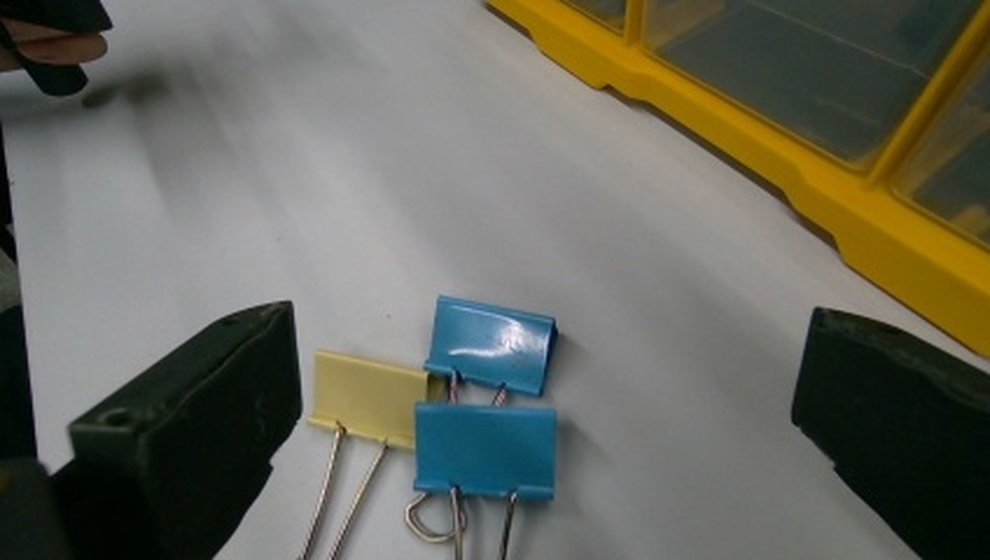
> vertically in the picture, does the blue clip at (x=491, y=341) go down or up to reach the yellow organizer at (x=818, y=187)?
(A) up (B) down
A
> The location of the blue clip at (x=491, y=341): how do I move the pale yellow clip at (x=367, y=397) there, using the camera's left/right, up/down and forward/back?
(A) right: 1.6 inches, then up: 0.7 inches, then forward: 0.2 inches (B) left: 1.6 inches, then up: 0.7 inches, then forward: 0.2 inches
A
> Compared to the yellow organizer at (x=818, y=187), is the blue clip at (x=491, y=341) more to the left or to the right in this photo?
(A) right (B) left
B
